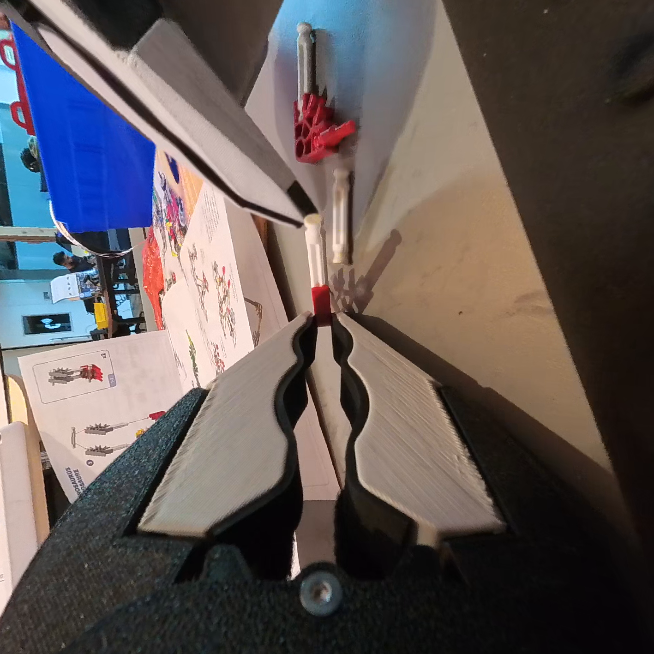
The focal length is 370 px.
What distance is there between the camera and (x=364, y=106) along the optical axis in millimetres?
132

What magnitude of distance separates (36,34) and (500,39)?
15.6 cm

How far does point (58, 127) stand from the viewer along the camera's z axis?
0.333 meters

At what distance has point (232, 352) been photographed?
208 mm

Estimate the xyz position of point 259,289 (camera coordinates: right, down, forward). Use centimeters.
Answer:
(-3.3, -1.7, 18.5)

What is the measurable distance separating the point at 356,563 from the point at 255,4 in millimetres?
198

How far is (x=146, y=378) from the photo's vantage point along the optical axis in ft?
1.334

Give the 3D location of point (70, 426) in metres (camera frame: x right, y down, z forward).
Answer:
(-0.266, 0.106, 0.380)

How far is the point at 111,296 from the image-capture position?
13.237ft

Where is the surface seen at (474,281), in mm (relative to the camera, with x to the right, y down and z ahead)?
(40, -11, 101)

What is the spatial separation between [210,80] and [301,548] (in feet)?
0.578

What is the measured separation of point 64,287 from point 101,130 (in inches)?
194.43

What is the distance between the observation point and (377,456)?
2.93 inches

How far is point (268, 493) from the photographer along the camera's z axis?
0.066m

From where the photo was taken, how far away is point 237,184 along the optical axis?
124mm

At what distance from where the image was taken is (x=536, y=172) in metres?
0.070

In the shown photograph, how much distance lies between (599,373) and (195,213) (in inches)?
9.15
